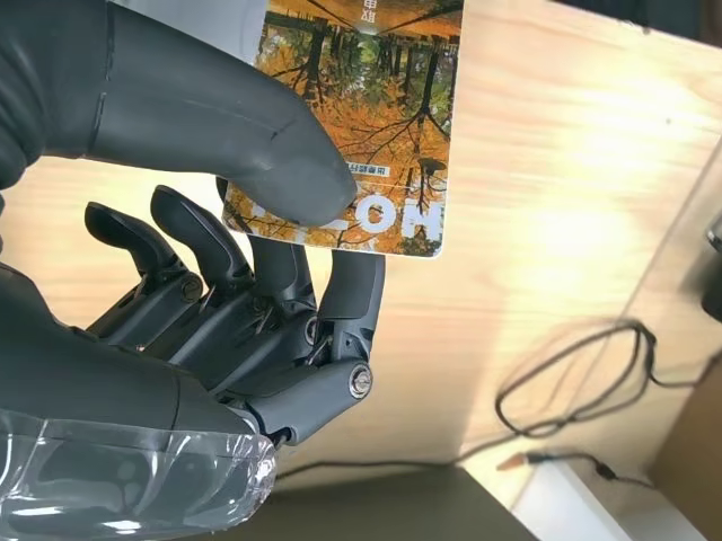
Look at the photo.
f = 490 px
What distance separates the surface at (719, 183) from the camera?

Roughly 0.42 meters from the viewpoint.

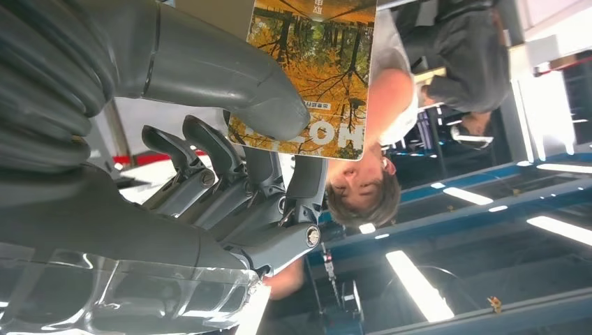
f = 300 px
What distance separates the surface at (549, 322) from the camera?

Roughly 1.96 meters from the viewpoint.

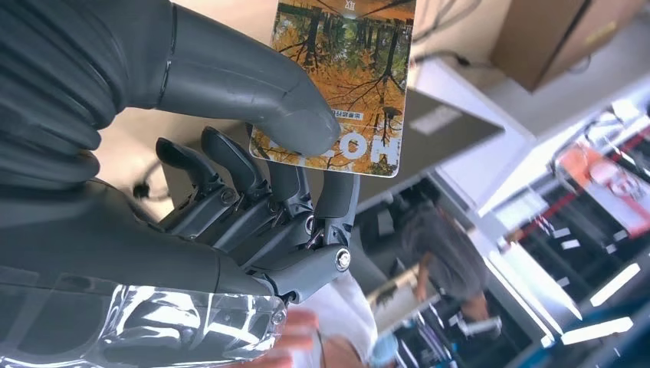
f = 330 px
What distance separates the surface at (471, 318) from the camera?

Roughly 1.93 meters from the viewpoint.

